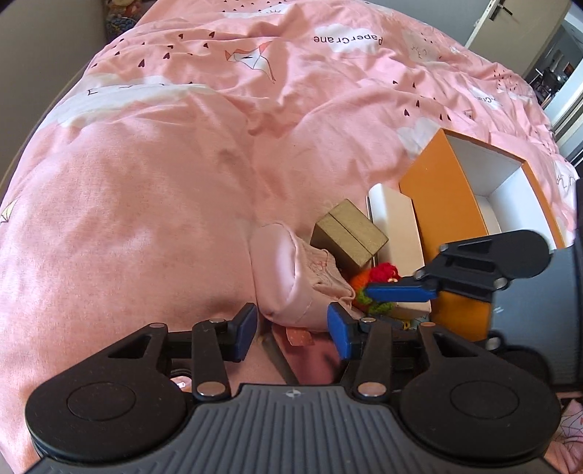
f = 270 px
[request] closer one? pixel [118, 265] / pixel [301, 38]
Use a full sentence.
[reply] Between pixel [118, 265] and pixel [301, 38], the one closer to the camera is pixel [118, 265].
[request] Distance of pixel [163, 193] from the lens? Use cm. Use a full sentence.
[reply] From where the picture was taken, pixel [163, 193] is about 16 cm away.
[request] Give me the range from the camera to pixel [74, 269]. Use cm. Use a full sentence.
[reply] Pixel [74, 269] lies at roughly 11 cm from the camera.
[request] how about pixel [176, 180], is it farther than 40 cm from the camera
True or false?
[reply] False
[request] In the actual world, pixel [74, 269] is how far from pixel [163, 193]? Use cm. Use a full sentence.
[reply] distance from pixel [74, 269] to pixel [163, 193] is roughly 7 cm
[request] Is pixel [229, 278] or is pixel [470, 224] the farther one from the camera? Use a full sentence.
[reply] Measured from the camera, the farther of pixel [229, 278] and pixel [470, 224] is pixel [470, 224].
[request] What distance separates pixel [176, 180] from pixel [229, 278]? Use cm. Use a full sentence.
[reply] A straight line from pixel [176, 180] to pixel [229, 278] would be 8 cm long.
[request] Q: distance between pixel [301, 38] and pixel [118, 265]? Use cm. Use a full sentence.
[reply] Pixel [301, 38] and pixel [118, 265] are 61 cm apart.
